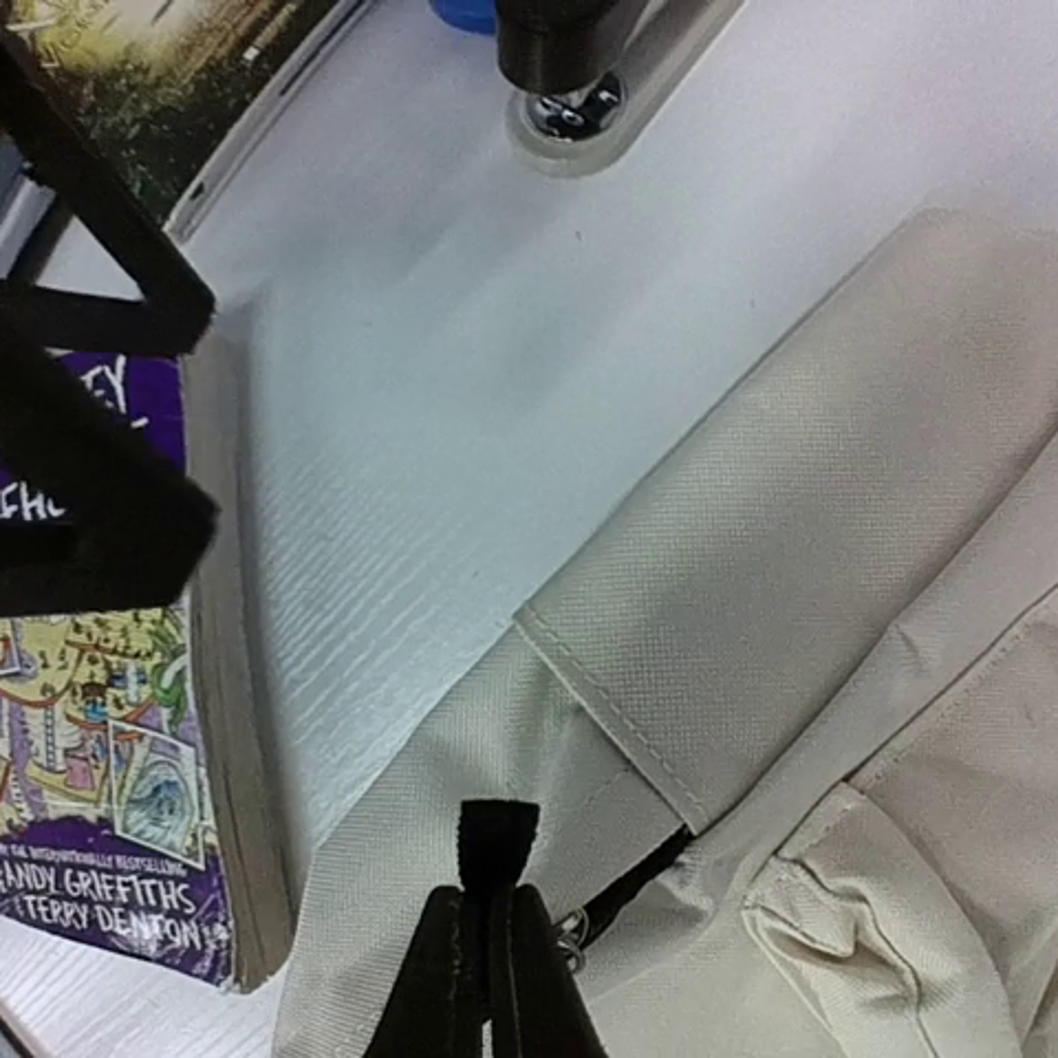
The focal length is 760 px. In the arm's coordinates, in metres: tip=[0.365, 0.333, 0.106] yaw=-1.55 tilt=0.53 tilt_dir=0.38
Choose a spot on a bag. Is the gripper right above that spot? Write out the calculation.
Bag: at (878, 660)
Where the gripper would land: (514, 910)
Gap right in the picture: about 0.070 m
Gap up in the picture: about 0.023 m
Picture right, in the arm's axes = (cos(yaw), sin(yaw)) = (cos(-1.55), sin(-1.55)) = (0.021, -1.000)
Picture up, in the arm's axes = (-sin(yaw), cos(yaw)) = (1.000, 0.021)
Move = gap right * picture right + gap up * picture up = 0.070 * (0.021, -1.000) + 0.023 * (1.000, 0.021) = (0.024, -0.070) m
New position = tip + move = (0.365, 0.333) + (0.024, -0.070) = (0.389, 0.263) m
Distance to move = sqrt(0.024^2 + (-0.070)^2) = 0.074 m
Lined up (within 0.02 m)? 0.074 >= 0.02, so no
